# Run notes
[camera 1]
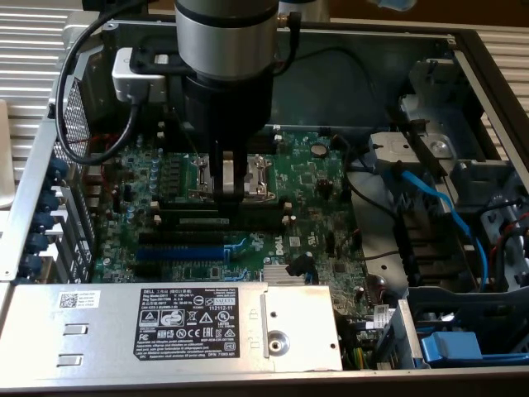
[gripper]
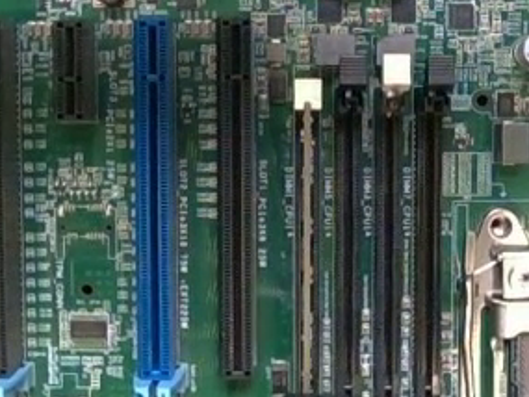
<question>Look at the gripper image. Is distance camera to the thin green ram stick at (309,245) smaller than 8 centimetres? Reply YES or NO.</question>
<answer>NO</answer>
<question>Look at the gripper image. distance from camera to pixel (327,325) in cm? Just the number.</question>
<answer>19.2</answer>
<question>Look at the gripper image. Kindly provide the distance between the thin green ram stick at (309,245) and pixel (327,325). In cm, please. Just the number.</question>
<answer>2.2</answer>
